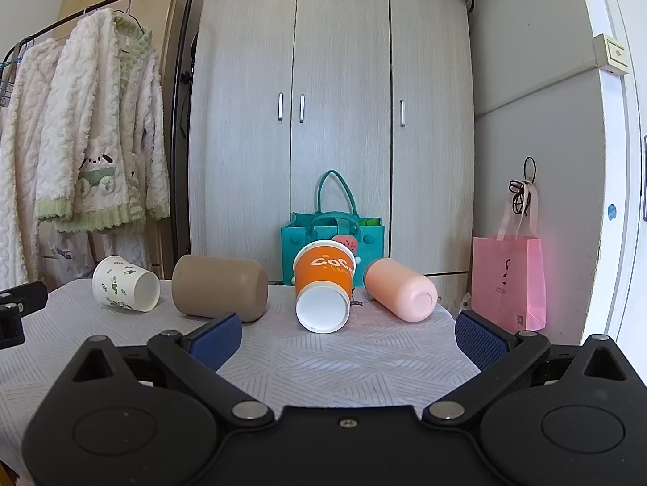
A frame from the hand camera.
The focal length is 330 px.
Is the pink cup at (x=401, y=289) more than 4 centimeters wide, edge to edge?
Yes.
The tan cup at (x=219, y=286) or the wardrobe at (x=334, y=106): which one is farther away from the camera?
The wardrobe.
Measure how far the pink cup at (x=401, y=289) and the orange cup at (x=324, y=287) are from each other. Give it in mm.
95 millimeters.
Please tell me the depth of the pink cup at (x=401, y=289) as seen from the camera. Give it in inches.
15.1 inches.
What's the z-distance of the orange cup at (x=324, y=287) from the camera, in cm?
34.9 centimeters.
